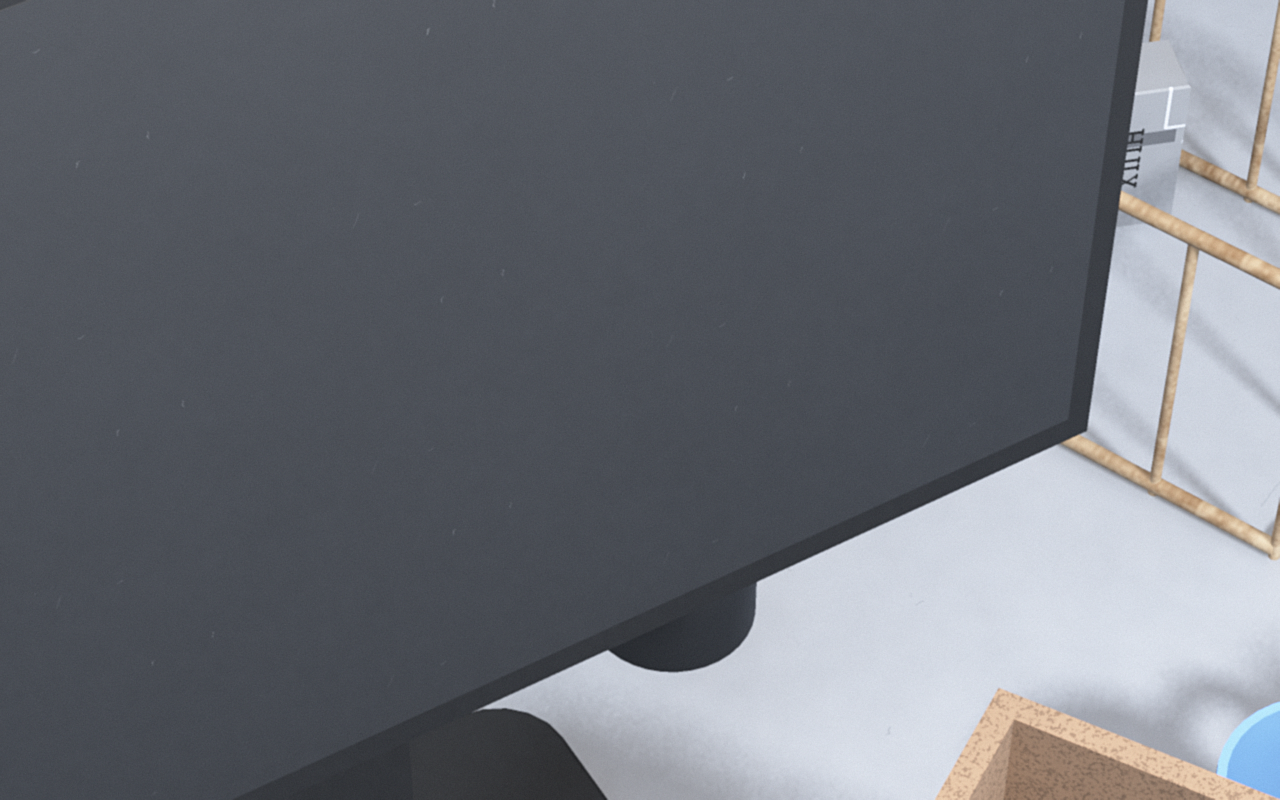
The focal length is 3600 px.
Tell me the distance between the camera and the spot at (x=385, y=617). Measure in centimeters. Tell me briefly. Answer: 101.4 cm, roughly.
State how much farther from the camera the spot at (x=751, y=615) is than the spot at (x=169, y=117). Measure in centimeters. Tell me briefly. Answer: Roughly 41.9 cm farther from the camera.
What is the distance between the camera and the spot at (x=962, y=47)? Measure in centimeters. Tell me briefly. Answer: 98.3 cm, roughly.
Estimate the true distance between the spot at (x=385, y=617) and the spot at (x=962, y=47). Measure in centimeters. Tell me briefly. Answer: Looks like 22.7 cm.
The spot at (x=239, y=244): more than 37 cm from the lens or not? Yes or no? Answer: Yes
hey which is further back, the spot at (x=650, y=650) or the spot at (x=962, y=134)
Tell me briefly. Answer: The spot at (x=650, y=650) is the more distant one.
